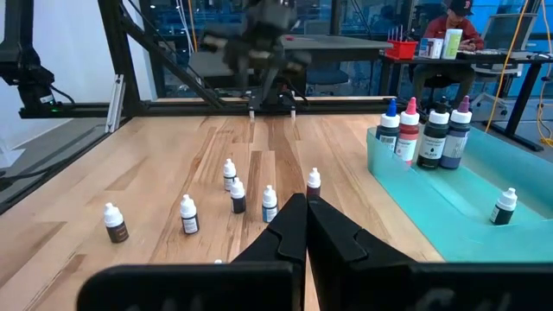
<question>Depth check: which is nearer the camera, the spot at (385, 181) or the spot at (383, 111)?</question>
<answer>The nearer one is the spot at (385, 181).</answer>
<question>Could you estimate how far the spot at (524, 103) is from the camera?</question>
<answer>I'd say 2.71 metres.</answer>
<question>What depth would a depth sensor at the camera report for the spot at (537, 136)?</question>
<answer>Roughly 2.83 metres from the viewpoint.</answer>
